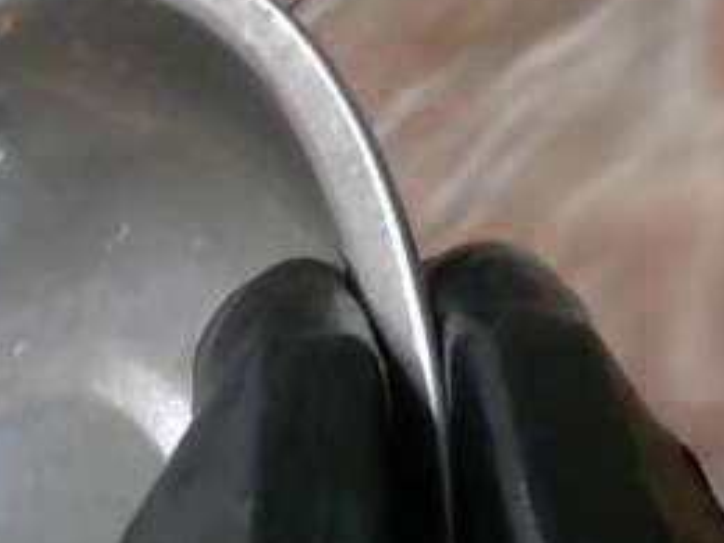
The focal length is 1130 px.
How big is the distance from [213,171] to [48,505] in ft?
0.181

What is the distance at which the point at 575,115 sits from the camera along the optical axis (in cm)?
32.1

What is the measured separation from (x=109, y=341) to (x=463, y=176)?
19.1 centimetres

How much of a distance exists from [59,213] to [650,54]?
0.664ft

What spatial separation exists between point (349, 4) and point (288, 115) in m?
0.426

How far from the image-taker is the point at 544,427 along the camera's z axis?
0.069m

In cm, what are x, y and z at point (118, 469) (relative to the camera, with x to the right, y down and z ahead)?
(-3.3, 2.7, 15.0)

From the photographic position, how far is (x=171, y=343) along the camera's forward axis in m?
0.148

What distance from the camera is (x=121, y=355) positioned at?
6.19 inches

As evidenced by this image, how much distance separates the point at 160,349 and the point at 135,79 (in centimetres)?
3.6

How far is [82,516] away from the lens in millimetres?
152

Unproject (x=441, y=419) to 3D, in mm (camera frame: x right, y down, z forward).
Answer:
(5, 10, 77)

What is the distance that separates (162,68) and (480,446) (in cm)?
8.5

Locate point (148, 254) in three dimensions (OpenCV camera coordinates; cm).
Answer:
(-3.0, -0.2, 15.4)

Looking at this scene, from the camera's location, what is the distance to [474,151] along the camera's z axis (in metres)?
0.342

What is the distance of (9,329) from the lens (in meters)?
0.178

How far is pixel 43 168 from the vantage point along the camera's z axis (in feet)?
0.560

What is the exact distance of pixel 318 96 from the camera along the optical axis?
0.099 meters
